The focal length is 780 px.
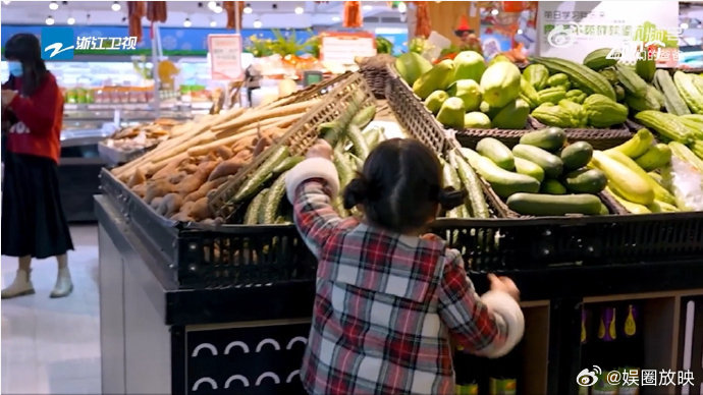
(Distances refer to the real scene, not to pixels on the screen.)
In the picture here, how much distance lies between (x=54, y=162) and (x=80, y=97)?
4.04 metres

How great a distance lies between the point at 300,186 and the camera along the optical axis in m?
1.91

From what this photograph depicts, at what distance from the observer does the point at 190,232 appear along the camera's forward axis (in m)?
1.76

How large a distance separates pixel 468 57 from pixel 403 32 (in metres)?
14.5

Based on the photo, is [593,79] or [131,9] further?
[131,9]

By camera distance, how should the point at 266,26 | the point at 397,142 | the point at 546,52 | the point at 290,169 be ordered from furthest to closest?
1. the point at 266,26
2. the point at 546,52
3. the point at 290,169
4. the point at 397,142

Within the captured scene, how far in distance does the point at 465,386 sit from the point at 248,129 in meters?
1.16

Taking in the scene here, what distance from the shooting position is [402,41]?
50.4ft

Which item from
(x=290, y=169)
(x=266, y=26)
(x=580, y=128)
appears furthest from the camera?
(x=266, y=26)

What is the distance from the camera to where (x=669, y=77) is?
2.98m

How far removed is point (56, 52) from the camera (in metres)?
2.09

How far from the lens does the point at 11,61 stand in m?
4.06

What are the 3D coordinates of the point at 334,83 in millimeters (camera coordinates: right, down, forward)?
(-63, -424, 2906)

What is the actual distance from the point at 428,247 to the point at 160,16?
16.6ft

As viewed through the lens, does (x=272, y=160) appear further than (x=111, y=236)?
No

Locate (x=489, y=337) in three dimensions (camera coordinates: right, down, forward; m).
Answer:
(0.30, 0.30, 1.67)

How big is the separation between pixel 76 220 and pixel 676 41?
6387 millimetres

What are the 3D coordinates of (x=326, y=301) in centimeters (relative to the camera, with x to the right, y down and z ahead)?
(-6, 23, 173)

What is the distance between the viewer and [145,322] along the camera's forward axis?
2.26 m

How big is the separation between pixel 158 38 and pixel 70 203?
1.89 m

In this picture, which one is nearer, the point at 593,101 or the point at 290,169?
the point at 290,169

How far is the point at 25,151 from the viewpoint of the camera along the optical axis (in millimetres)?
4770

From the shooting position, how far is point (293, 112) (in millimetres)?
2711
